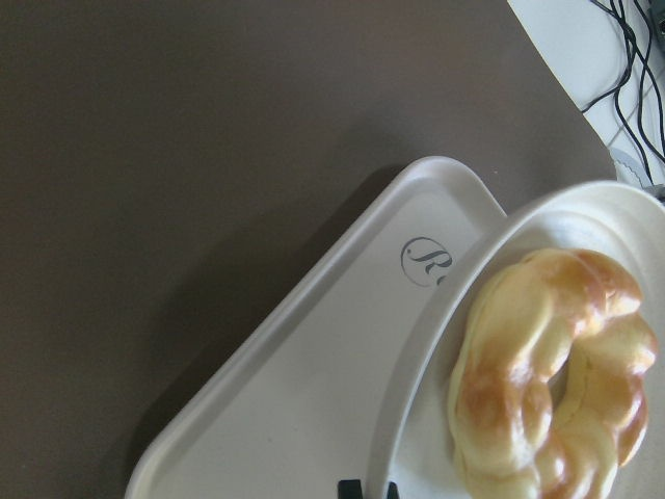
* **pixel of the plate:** column 582, row 213
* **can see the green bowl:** no
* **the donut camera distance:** 16.0 cm
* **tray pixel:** column 312, row 355
